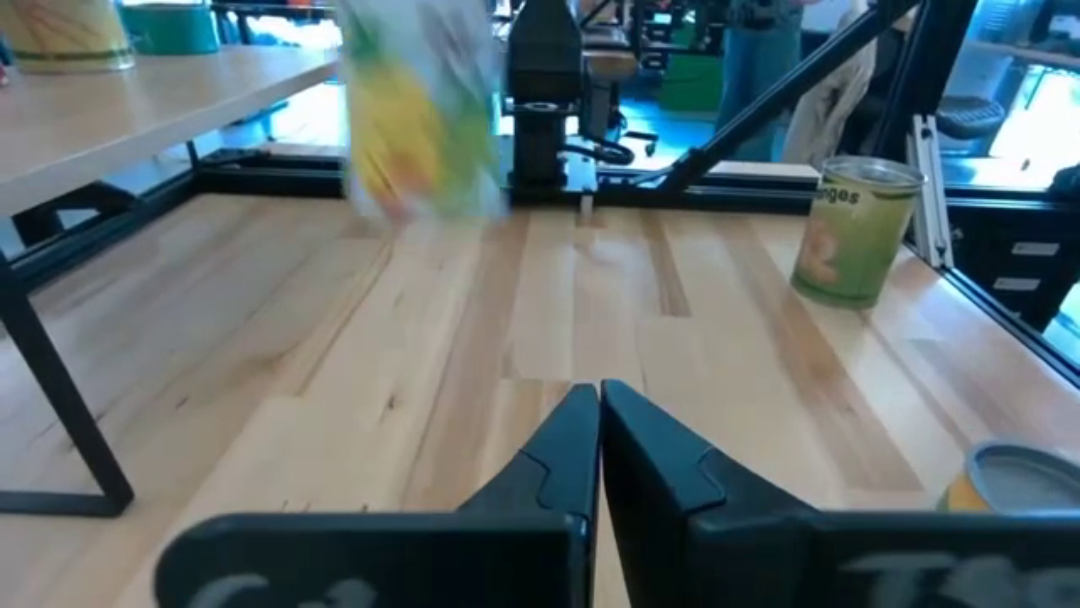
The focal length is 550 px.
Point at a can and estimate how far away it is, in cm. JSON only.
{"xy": [871, 186], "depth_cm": 36.8}
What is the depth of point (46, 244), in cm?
42.8
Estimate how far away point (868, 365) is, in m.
0.354
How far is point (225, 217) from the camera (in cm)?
52.5
